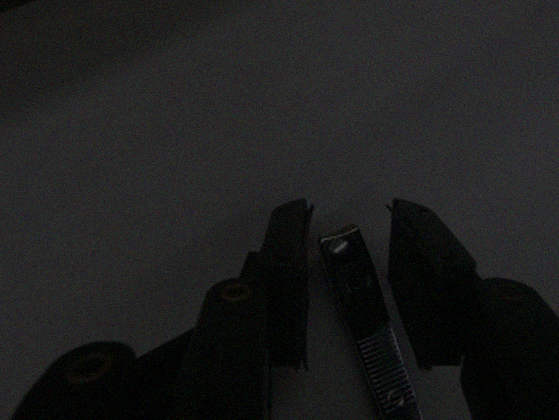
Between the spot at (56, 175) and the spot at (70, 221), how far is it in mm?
17

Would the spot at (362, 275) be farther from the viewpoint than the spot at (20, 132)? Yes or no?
no

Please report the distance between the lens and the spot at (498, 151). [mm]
130

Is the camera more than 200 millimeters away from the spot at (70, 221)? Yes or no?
no

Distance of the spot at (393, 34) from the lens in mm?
152

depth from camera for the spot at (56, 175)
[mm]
125

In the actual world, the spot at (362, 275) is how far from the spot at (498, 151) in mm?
82

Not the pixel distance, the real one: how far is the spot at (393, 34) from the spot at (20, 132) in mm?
141

